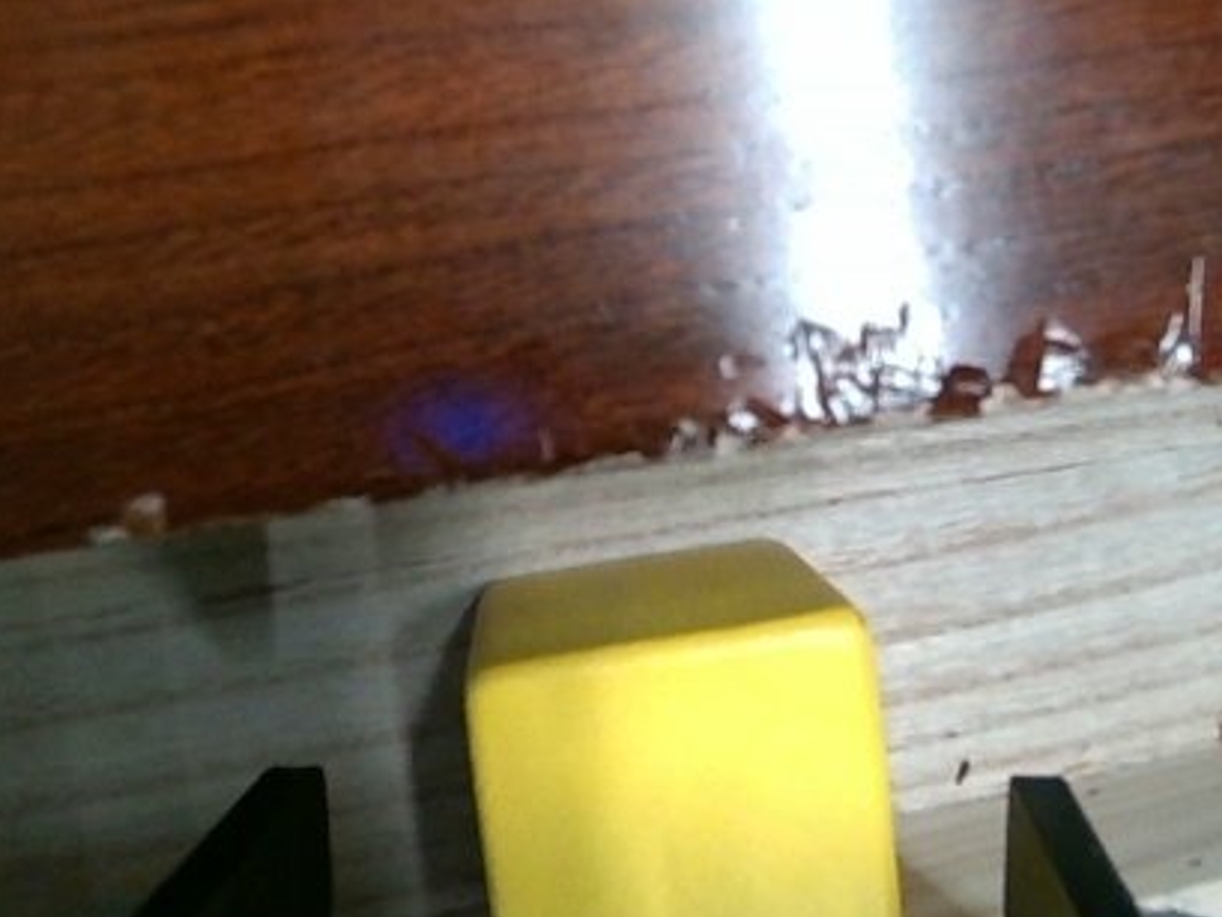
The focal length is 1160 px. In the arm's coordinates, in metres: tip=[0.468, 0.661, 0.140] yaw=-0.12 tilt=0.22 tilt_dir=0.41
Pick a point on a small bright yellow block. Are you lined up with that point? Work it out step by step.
Small bright yellow block: pixel (676, 739)
Spot straight below the gripper: (678, 804)
Error right in the picture ≈ -0.003 m
Error up in the picture ≈ 0.017 m
Picture right, in the arm's axes = (cos(yaw), sin(yaw)) = (cos(-0.12), sin(-0.12)) = (0.993, -0.120)
Picture up, in the arm's axes = (-sin(yaw), cos(yaw)) = (0.120, 0.993)
Move = error right × picture right + error up × picture up = -0.003 × (0.993, -0.120) + 0.017 × (0.120, 0.993) = (-0.001, 0.017) m
Goal = tip + move = (0.468, 0.661) + (-0.001, 0.017) = (0.467, 0.678) m
Distance to move = √((-0.001)² + 0.017²) = 0.017 m
Lined up (within 0.02 m)? 0.017 < 0.02, so yes
